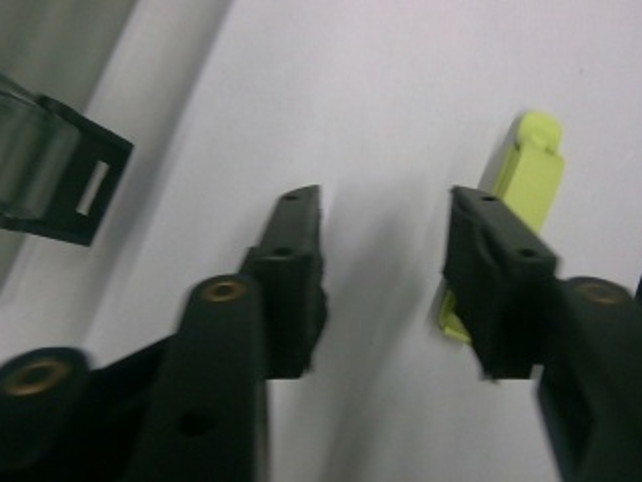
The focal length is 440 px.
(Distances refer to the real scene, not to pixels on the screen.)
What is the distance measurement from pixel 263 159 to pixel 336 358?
56mm

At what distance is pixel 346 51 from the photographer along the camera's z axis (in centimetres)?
12.0

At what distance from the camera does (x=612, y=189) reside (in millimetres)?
124

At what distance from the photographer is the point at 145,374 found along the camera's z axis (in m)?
0.07

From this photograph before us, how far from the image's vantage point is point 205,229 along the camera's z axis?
0.380 ft

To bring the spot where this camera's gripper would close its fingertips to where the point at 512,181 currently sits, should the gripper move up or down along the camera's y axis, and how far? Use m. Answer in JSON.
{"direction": "up", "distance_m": 0.018}

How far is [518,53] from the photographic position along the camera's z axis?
0.12 meters

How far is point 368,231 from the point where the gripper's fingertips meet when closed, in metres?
0.01

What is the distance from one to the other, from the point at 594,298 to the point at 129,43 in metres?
0.12

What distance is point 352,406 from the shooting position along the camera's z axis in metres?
0.12

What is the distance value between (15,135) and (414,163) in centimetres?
8.9

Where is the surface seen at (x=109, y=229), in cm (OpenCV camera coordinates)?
(-5.3, -0.3, 11.4)

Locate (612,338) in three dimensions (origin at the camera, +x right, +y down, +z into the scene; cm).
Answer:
(4.1, 1.4, 5.8)

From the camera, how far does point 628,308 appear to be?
63 mm

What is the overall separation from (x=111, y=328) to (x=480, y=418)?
0.332 ft

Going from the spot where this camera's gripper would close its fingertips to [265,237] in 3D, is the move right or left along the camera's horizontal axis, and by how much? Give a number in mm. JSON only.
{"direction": "left", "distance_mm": 29}

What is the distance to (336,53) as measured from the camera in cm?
12.0

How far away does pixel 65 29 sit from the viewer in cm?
9.2

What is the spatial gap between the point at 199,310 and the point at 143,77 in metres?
0.08

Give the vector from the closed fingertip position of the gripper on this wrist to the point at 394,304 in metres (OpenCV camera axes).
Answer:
(0.001, 0.015, 0.008)

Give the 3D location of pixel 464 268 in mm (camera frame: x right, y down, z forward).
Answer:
(30, 6, 89)

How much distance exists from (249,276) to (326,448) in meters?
0.07
